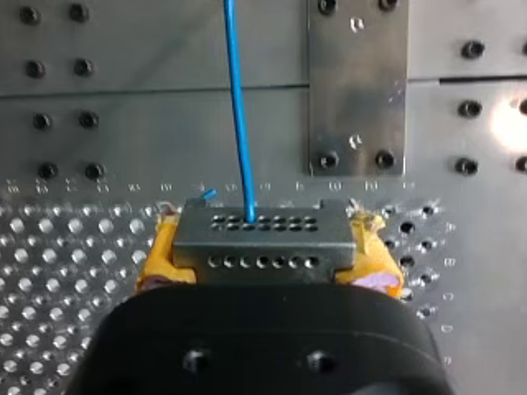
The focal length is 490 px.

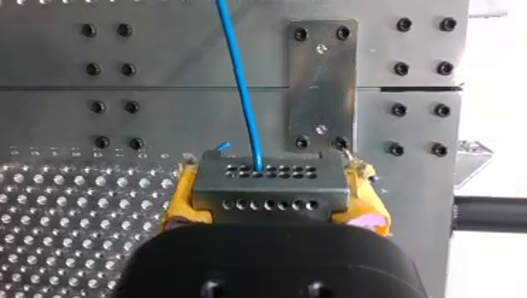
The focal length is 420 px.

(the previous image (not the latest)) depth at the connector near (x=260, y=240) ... 0.117 meters
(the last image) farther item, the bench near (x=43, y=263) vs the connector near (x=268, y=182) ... the bench
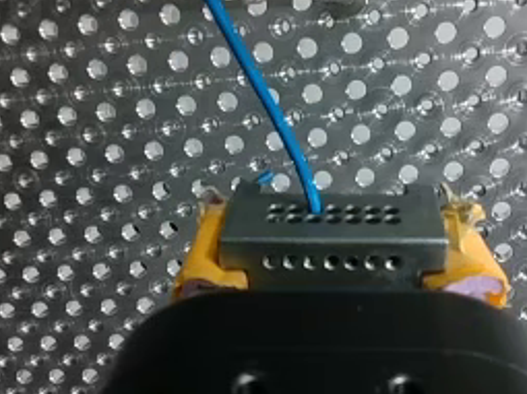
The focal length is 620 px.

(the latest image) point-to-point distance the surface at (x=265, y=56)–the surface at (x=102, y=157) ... 0.098 meters
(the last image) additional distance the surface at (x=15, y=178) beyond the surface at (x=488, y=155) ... 0.063 meters
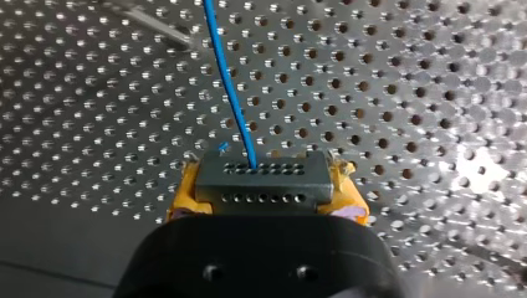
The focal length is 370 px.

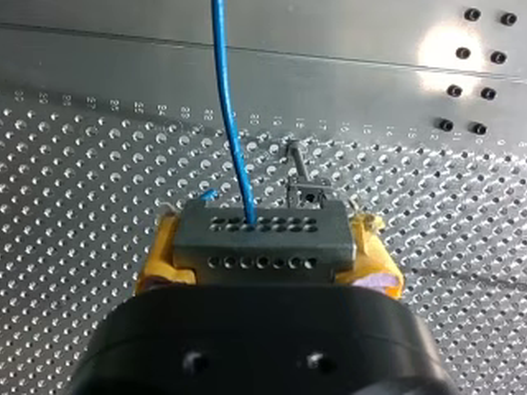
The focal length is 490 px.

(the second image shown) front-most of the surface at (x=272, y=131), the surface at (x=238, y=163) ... the surface at (x=238, y=163)
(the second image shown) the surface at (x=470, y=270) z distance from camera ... 0.382 meters
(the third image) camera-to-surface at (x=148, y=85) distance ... 0.299 meters
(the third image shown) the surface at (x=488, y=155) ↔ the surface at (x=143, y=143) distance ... 0.163 meters
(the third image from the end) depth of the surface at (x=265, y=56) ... 0.280 meters
